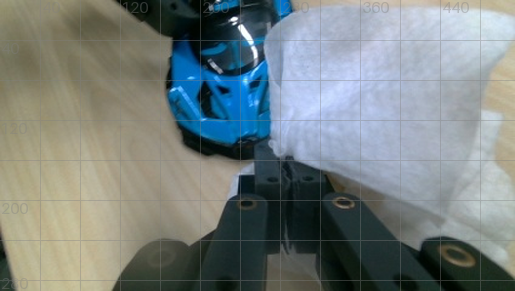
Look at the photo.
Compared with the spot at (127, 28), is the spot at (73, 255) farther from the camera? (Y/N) N.
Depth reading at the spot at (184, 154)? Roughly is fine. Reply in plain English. The camera sees the spot at (184, 154) at a depth of 5 inches.
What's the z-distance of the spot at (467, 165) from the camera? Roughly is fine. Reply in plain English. The estimated depth of the spot at (467, 165) from the camera is 3 inches.
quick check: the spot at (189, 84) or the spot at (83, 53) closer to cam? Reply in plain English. Between the spot at (189, 84) and the spot at (83, 53), the lens is nearest to the spot at (189, 84).
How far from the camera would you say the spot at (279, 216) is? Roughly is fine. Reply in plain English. The camera sees the spot at (279, 216) at a depth of 3 inches.
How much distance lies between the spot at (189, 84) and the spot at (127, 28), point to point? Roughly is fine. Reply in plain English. The estimated distance from the spot at (127, 28) to the spot at (189, 84) is 4 inches.
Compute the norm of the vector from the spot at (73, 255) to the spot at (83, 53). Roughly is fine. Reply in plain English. Measured in 3D, the distance from the spot at (73, 255) to the spot at (83, 53) is 5 inches.
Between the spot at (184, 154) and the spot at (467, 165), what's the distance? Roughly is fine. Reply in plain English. The estimated distance from the spot at (467, 165) to the spot at (184, 154) is 4 inches.
